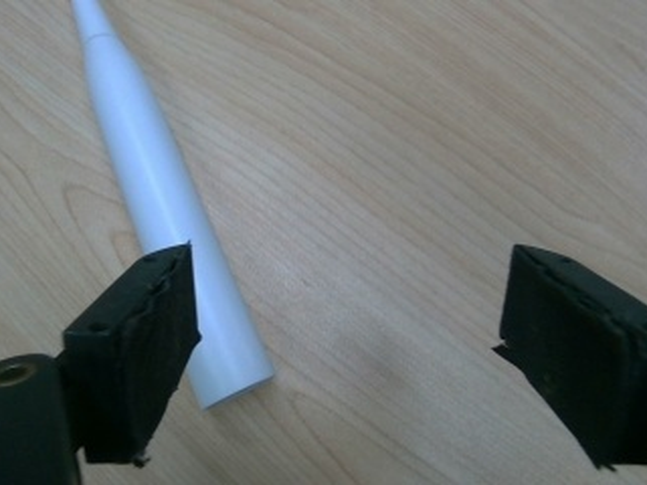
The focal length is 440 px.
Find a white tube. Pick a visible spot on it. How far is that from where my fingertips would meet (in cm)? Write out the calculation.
Where the fingertips would meet: pixel (347, 267), depth ~ 11.2 cm
White tube: pixel (229, 364), depth ~ 13.0 cm
Ahead = object depth - fingertip depth = 13.0 - 11.2 = 1.8 cm
Right of the fingertips ~ -3.4 cm
Down from the fingertips ~ 3.0 cm
Total distance = sqrt(ahead**2 + right**2 + down**2) = sqrt(1.8**2 + (-3.4)**2 + 3.0**2) = 4.9 cm
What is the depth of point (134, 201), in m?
0.155
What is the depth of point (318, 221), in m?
0.173
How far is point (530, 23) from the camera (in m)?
0.216
